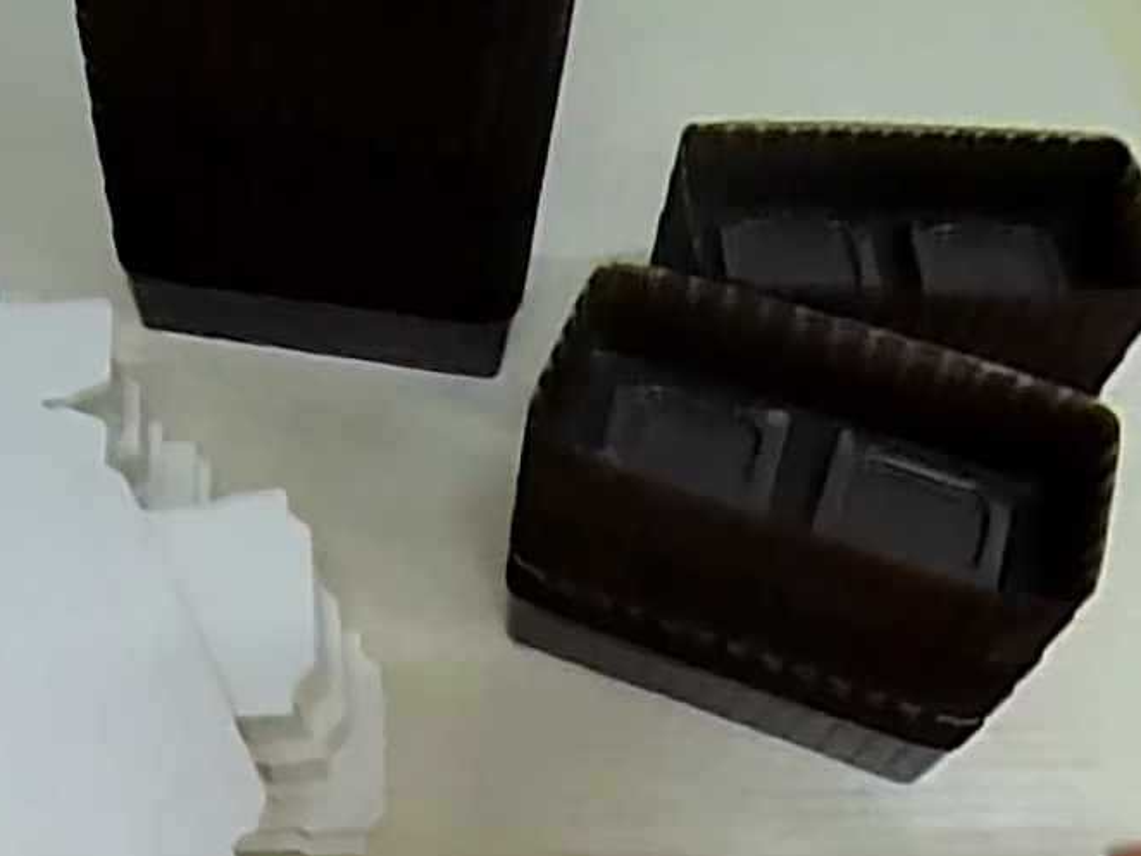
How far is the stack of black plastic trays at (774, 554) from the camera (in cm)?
31.0
